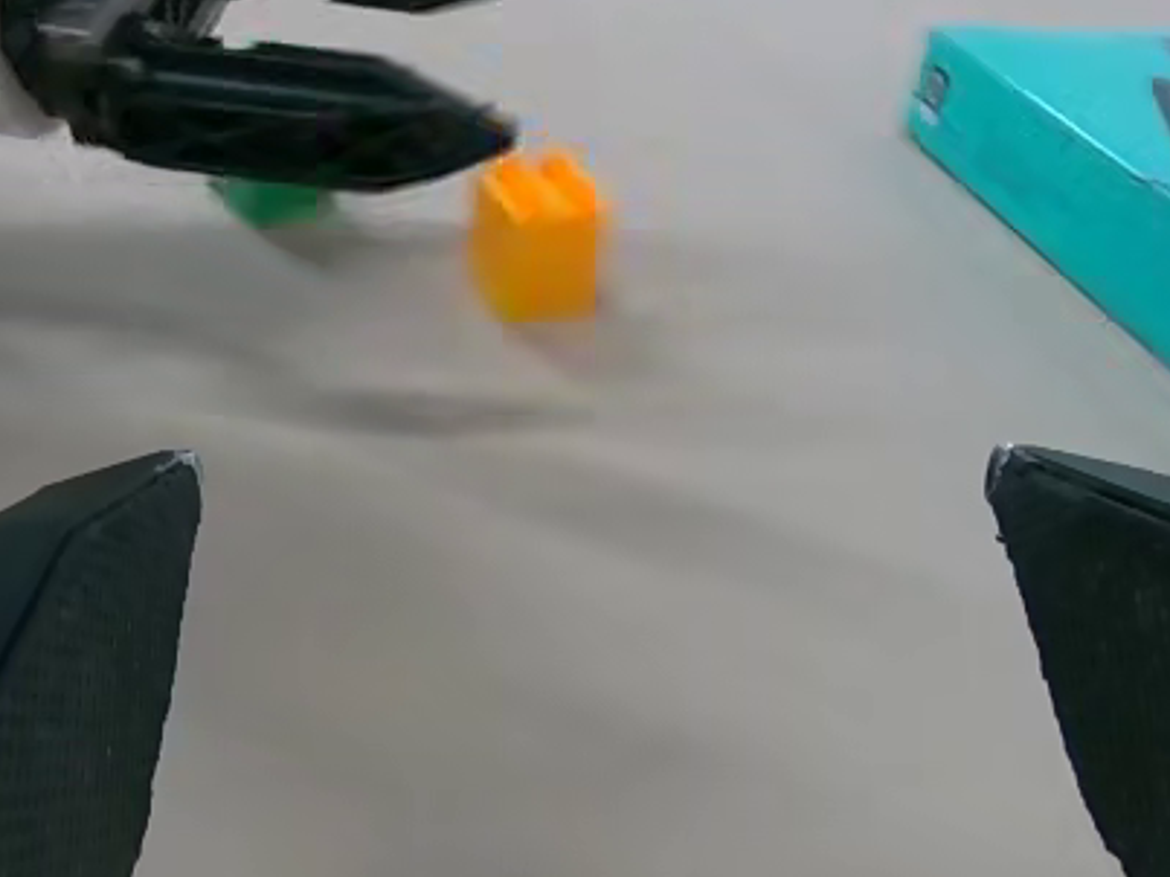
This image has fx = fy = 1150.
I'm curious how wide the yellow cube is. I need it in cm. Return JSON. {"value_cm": 3.9}
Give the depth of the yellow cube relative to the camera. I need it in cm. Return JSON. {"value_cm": 31.8}
